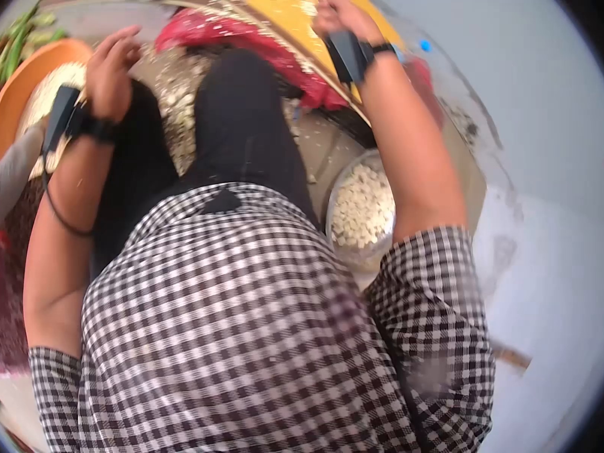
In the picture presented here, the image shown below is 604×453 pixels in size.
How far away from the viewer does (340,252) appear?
108.5 centimetres

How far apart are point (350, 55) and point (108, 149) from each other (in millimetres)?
288

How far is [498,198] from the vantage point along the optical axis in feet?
5.819

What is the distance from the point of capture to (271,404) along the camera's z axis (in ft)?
0.356

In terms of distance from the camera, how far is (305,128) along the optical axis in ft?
2.763

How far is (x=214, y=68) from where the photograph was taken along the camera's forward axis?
0.325 metres

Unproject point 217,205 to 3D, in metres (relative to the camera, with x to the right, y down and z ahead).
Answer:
(-0.102, -0.025, 0.266)

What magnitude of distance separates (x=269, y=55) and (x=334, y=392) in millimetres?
667

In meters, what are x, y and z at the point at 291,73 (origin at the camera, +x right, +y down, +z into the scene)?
(-0.019, -0.414, 0.524)

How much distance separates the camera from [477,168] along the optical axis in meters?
1.755

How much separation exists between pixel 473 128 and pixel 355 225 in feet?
4.208

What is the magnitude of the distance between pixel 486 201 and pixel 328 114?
85.35 inches

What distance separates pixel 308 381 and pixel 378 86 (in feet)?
0.949

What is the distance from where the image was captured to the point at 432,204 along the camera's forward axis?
0.724 ft

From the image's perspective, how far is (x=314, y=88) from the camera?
561 millimetres

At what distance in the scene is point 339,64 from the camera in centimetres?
21.0

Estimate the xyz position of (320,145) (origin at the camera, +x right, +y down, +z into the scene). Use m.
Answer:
(0.078, -0.326, 0.891)
